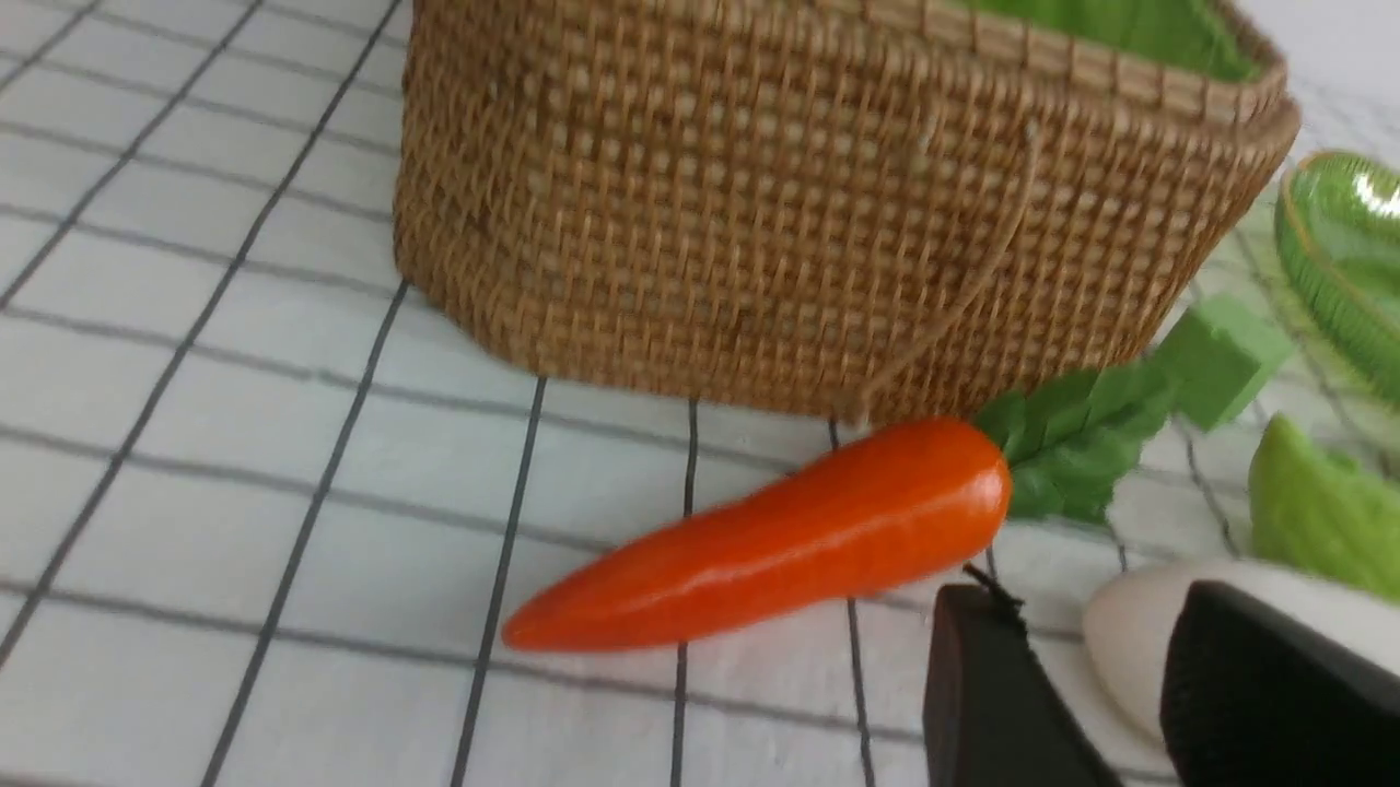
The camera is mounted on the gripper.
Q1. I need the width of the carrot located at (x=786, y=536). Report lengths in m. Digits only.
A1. 0.032

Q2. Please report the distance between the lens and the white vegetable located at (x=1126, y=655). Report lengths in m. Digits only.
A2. 0.269

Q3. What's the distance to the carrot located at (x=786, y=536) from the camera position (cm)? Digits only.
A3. 25.2

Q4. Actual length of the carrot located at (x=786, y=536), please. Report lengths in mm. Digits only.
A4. 138

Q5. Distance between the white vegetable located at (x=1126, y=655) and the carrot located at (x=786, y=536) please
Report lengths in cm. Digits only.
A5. 10.1

